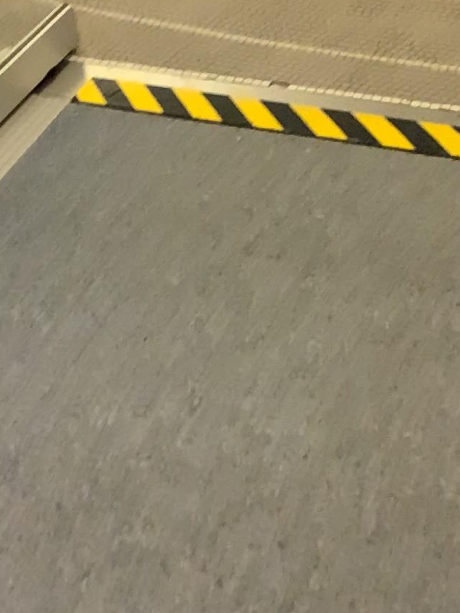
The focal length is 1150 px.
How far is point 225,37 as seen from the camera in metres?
2.71

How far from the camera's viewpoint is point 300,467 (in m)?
1.75

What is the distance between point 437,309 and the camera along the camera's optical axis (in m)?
1.96

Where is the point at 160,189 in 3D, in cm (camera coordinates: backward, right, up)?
(-230, -14, 23)

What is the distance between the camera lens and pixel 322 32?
2.68 m

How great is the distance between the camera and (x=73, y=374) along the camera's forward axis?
1.95 metres

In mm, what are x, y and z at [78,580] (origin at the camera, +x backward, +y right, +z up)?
(-1648, -210, -379)

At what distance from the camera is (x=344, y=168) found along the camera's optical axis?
2.29 meters

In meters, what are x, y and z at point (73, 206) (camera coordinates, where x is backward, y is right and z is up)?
(-2.29, -0.31, 0.20)

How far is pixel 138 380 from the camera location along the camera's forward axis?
192cm

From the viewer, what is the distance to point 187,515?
171cm

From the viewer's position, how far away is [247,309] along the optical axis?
202cm
